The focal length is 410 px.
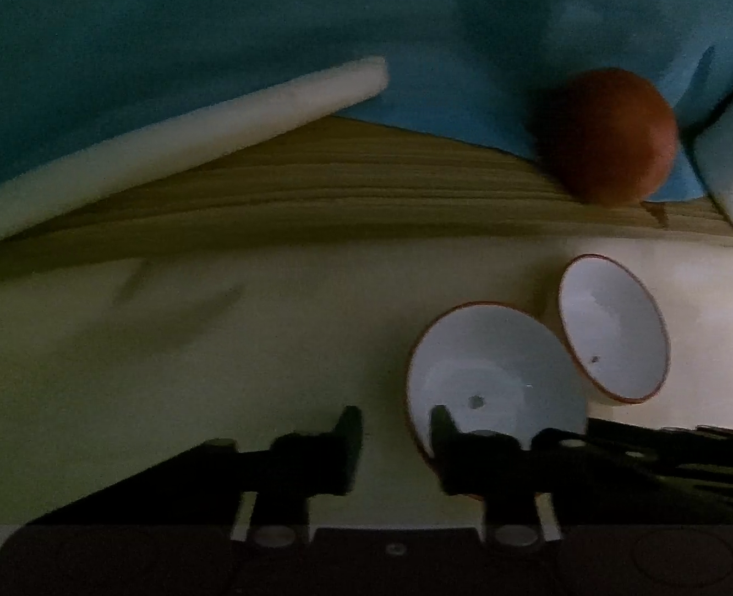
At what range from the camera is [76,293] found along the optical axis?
0.169 m

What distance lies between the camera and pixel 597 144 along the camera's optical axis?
16.5 cm

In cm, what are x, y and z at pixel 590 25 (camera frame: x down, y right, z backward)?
(-13.4, 10.5, -14.5)

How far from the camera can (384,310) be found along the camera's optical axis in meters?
0.206

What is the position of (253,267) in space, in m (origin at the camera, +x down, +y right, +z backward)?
(-0.015, -0.056, -0.201)

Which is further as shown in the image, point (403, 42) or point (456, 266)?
point (456, 266)

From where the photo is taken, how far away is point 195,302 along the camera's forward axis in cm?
18.7

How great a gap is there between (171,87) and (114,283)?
3.88 inches

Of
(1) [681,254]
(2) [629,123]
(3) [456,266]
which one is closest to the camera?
(2) [629,123]

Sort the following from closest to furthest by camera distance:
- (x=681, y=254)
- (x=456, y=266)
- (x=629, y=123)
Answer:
1. (x=629, y=123)
2. (x=456, y=266)
3. (x=681, y=254)

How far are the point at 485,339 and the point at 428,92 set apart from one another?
12.4 centimetres

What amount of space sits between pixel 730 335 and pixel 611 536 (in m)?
0.358

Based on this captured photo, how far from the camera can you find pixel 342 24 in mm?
149

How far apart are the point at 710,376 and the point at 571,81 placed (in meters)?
0.249

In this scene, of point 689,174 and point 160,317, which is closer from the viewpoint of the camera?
point 160,317

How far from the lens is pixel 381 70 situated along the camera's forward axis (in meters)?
0.170

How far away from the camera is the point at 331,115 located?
0.177 meters

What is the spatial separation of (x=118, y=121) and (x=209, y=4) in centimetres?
5.8

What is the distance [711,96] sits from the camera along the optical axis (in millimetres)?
209

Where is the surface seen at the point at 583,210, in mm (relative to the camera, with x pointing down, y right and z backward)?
(-47, 113, -192)

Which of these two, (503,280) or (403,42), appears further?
(503,280)

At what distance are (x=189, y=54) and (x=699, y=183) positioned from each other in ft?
1.142

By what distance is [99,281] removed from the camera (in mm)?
175
